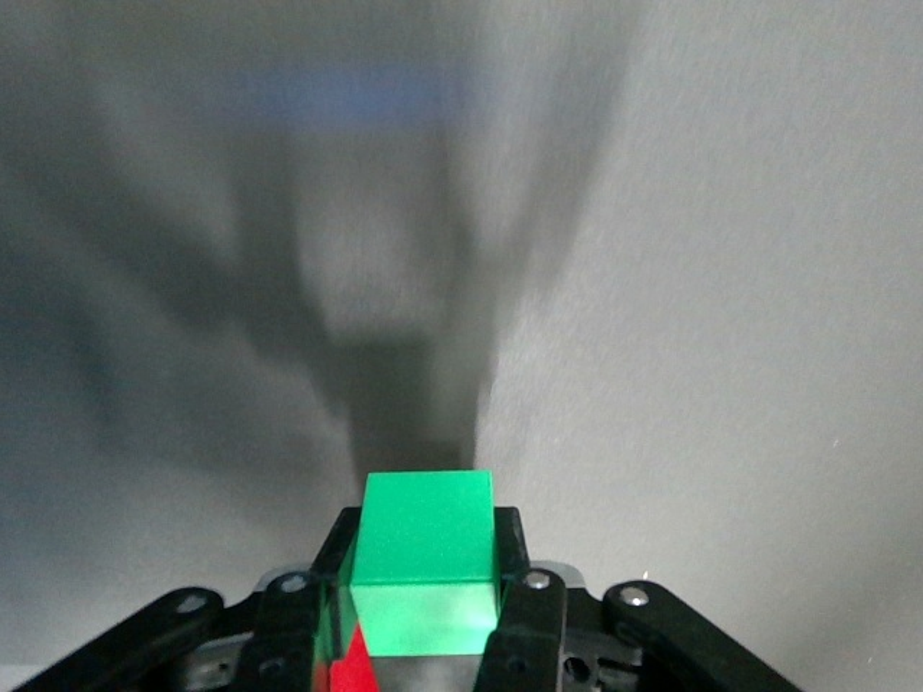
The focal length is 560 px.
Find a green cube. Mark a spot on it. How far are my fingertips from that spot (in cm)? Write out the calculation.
Where the fingertips would meet: pixel (430, 563), depth ≈ 16.4 cm
Green cube: pixel (424, 570), depth ≈ 12.8 cm
Forward = object depth − fingertip depth = 12.8 − 16.4 = -3.6 cm
Right of the fingertips ≈ 0.1 cm
Down from the fingertips ≈ -1.2 cm
Distance = √(forward² + right² + down²) = √((-3.6)² + 0.1² + (-1.2)²) = 3.8 cm
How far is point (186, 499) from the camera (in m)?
0.193
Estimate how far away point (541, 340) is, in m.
0.160
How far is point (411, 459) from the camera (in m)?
0.186
